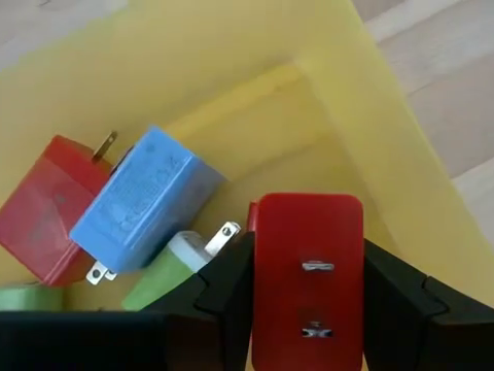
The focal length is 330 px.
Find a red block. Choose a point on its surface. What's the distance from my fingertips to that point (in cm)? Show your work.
Where the fingertips would meet: at (299, 247), depth ≈ 11.0 cm
Red block: at (308, 273), depth ≈ 8.4 cm
Ahead = object depth − fingertip depth = 8.4 − 11.0 = -2.6 cm
Right of the fingertips ≈ 0.0 cm
Down from the fingertips ≈ 0.2 cm
Total distance = √(ahead² + right² + down²) = √((-2.6)² + 0.0² + 0.2²) = 2.6 cm
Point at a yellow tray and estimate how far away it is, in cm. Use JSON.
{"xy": [244, 62], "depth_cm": 18.1}
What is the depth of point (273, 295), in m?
0.083
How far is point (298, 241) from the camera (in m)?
0.085
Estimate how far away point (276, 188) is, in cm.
17.2
